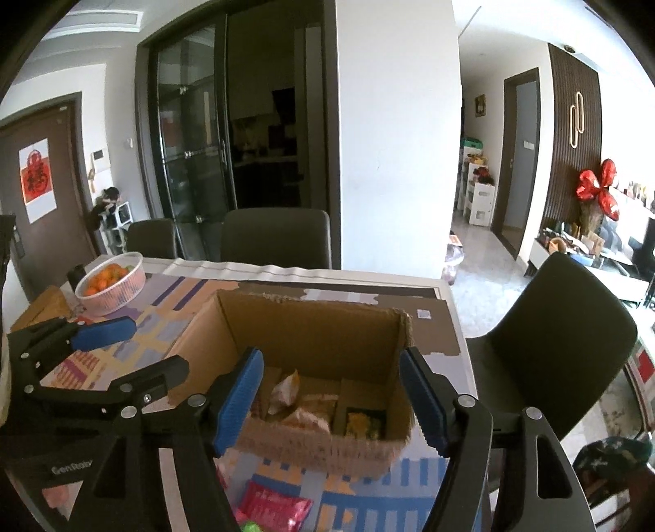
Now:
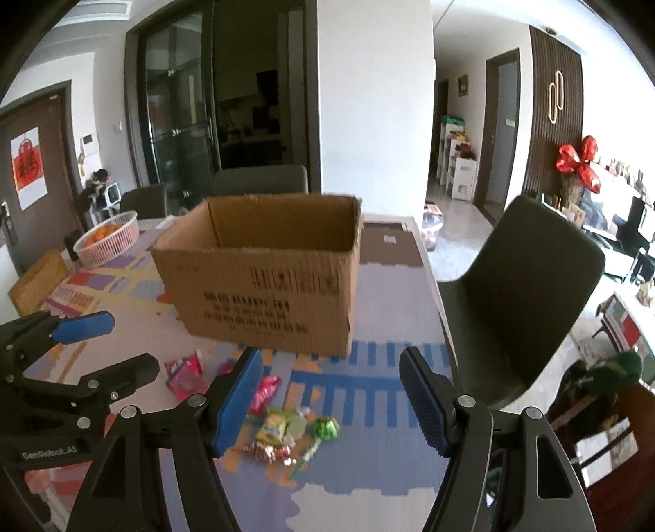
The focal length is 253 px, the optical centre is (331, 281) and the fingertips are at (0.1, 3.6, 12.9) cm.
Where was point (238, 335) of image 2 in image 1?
[263, 448]
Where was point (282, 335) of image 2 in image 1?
[311, 453]
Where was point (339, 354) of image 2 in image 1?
[372, 474]
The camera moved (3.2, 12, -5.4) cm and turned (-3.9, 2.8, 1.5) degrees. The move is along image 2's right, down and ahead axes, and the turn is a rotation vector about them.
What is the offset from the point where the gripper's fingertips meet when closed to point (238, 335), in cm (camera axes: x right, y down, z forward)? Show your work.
Same point in image 1: (263, 448)
Lens distortion: too large to triangulate
Depth by eye ≈ 29.8 cm
Right of the camera ≈ -11.6 cm
Down from the camera ≈ 6.8 cm
Offset = (right, down, depth) − fingertips = (-11.6, 6.8, 29.8) − (0.1, 3.6, 12.9) = (-11.7, 3.2, 16.9) cm
Between the fingers? no
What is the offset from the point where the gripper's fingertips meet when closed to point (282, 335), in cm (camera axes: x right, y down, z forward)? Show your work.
Same point in image 1: (311, 453)
Lens distortion: too large to triangulate
Depth by eye ≈ 28.1 cm
Right of the camera ≈ -5.6 cm
Down from the camera ≈ 6.2 cm
Offset = (right, down, depth) − fingertips = (-5.6, 6.2, 28.1) − (0.1, 3.6, 12.9) = (-5.7, 2.6, 15.2) cm
Between the fingers? no
